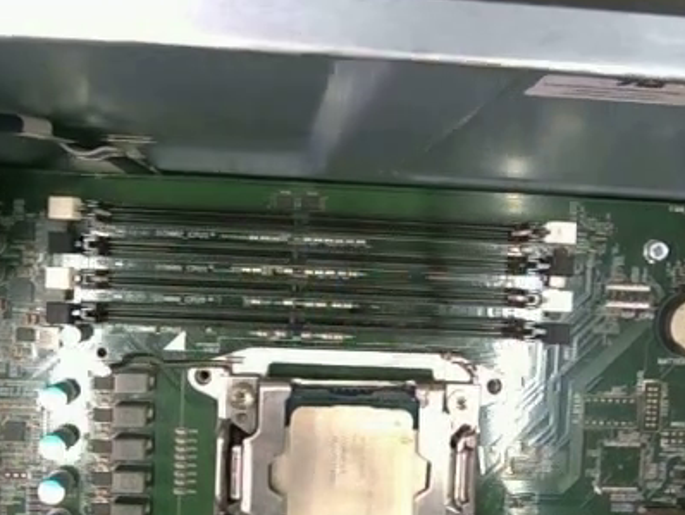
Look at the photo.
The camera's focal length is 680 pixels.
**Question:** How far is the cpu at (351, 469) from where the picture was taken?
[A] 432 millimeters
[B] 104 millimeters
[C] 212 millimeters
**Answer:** [C] 212 millimeters

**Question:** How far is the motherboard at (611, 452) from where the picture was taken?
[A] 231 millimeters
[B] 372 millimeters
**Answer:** [A] 231 millimeters

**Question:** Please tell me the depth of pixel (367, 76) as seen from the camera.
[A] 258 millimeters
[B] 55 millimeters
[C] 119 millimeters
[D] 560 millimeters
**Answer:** [C] 119 millimeters

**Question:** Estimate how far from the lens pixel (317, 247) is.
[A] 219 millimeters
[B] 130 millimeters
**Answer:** [A] 219 millimeters

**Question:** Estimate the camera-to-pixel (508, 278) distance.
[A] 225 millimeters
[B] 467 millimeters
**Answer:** [A] 225 millimeters

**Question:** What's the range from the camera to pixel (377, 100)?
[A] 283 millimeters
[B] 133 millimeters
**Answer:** [B] 133 millimeters

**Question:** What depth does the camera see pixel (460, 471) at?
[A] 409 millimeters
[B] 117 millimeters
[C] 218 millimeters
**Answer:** [C] 218 millimeters

